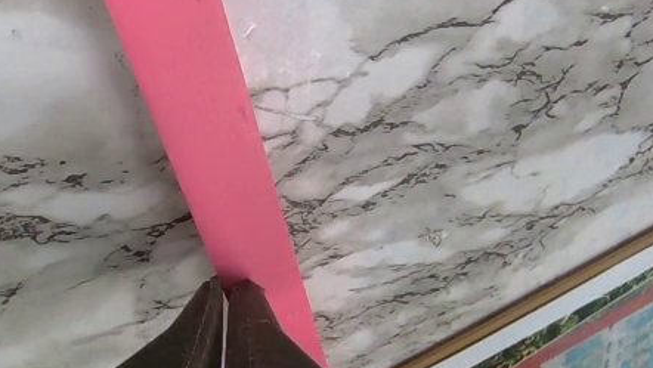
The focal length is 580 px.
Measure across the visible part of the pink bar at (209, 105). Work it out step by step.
True size ≈ 2.0 cm
Opposite edges: (157, 126), (247, 91)
Size in pixels = sqrt((247 - 157)^2 + (126 - 91)^2) = 97 px
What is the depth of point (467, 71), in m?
0.163
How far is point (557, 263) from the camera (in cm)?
22.7
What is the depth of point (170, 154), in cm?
12.5
